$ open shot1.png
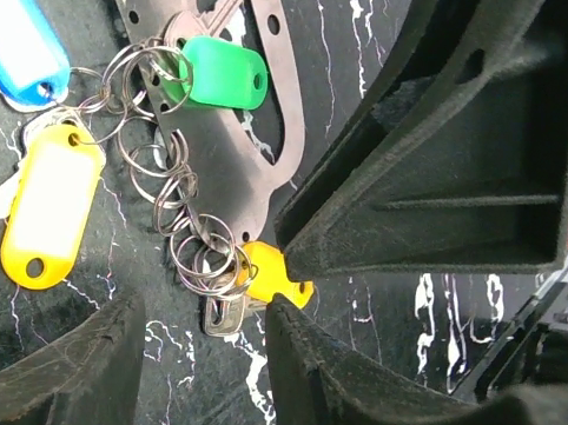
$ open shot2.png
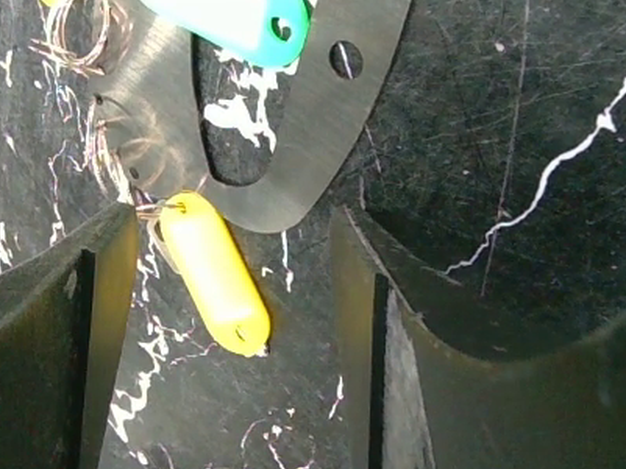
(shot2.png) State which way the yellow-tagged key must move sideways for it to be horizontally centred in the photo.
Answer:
right
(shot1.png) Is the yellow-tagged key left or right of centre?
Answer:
left
